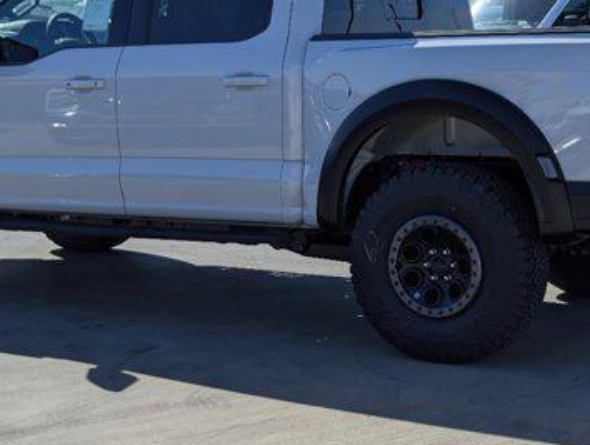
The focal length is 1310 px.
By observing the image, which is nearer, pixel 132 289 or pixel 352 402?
pixel 352 402

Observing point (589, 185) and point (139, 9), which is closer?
point (589, 185)

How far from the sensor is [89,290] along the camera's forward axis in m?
7.76

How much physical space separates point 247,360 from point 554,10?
10.0 meters

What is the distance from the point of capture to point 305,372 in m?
5.86

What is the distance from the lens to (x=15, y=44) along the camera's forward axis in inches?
276

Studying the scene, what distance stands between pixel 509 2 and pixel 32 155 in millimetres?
9755

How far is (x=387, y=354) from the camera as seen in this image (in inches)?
242

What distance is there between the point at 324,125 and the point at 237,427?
5.39ft

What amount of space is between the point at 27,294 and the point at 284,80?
2.42 metres

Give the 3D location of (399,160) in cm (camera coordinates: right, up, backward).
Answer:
(50, 29, -622)

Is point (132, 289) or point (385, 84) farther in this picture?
point (132, 289)

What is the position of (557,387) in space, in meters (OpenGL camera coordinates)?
(1.11, -0.70, -5.54)

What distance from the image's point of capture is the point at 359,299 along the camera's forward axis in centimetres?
602

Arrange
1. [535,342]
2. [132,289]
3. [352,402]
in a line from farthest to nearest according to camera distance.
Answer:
[132,289] → [535,342] → [352,402]

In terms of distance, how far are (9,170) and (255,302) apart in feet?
5.04

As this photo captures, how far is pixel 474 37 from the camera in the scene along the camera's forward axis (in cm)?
573

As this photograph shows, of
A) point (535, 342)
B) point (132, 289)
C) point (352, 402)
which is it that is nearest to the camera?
point (352, 402)

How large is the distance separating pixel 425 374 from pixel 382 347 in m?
0.55

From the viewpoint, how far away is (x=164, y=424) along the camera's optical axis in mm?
5080

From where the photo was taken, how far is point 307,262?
343 inches

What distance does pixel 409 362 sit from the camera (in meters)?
5.98

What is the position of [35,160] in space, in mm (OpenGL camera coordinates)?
(-1376, 328, -6958)
